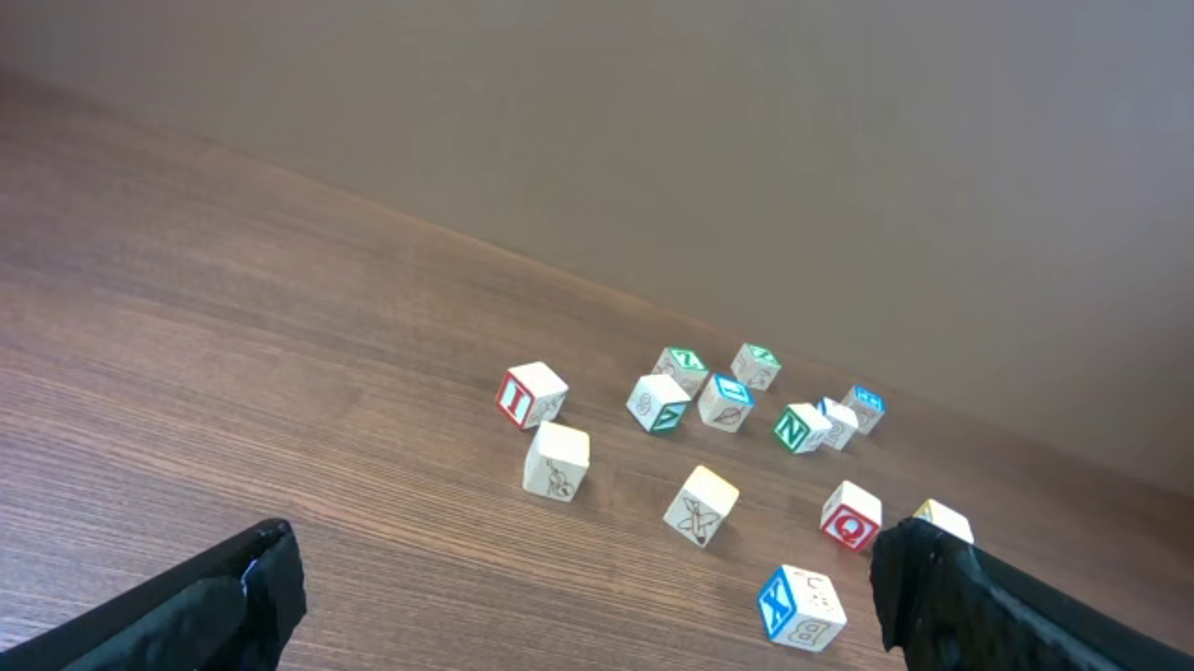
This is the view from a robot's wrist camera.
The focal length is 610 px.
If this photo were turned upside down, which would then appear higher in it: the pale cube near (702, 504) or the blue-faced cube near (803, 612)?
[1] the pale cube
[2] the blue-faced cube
2

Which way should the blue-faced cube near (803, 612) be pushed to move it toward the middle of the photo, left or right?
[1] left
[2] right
1

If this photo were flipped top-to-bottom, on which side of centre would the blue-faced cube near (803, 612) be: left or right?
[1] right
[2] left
1

